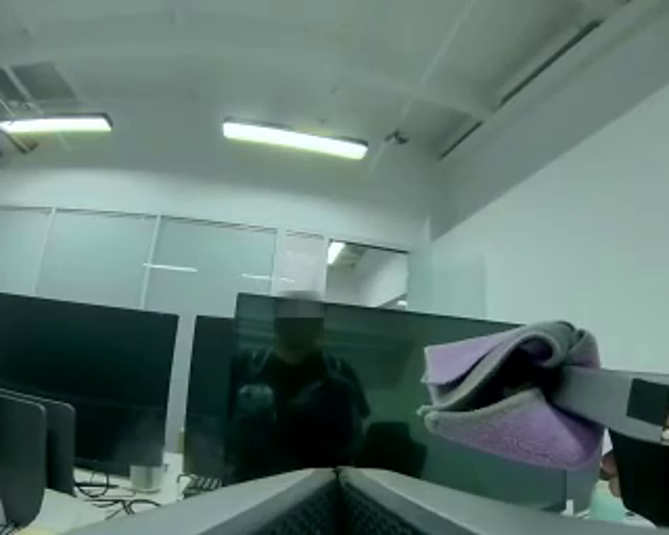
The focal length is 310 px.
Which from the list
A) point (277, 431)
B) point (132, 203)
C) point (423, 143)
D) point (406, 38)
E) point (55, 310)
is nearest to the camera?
point (277, 431)

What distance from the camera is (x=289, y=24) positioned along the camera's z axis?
2462mm

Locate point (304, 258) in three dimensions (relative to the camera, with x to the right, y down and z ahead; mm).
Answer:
(-326, -105, 3420)

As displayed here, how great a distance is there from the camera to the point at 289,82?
3.137 metres

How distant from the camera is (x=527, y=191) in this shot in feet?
7.780

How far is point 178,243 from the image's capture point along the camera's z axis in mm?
3134

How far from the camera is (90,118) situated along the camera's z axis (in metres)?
2.368

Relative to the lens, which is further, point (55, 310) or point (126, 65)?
point (126, 65)

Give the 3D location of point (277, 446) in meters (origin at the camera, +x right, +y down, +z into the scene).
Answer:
(-0.080, 0.241, 0.383)

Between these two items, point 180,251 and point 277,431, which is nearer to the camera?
point 277,431

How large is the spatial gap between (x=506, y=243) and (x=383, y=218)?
1565 mm

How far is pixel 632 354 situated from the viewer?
4.300 feet

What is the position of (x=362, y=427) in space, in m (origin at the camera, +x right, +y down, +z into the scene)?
(0.041, 0.231, 0.419)

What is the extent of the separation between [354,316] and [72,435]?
59.0cm

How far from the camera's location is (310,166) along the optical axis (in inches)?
146.43

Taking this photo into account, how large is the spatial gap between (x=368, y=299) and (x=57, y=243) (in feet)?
11.537

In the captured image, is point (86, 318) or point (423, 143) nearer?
point (86, 318)

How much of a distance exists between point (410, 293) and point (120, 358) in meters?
3.273

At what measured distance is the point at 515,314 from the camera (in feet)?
7.549

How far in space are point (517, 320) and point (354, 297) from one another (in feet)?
5.825

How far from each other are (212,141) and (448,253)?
2.969 metres

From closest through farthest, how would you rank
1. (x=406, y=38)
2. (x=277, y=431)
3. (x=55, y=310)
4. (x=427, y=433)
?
(x=277, y=431)
(x=427, y=433)
(x=55, y=310)
(x=406, y=38)

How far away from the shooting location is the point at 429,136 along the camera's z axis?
13.036 ft
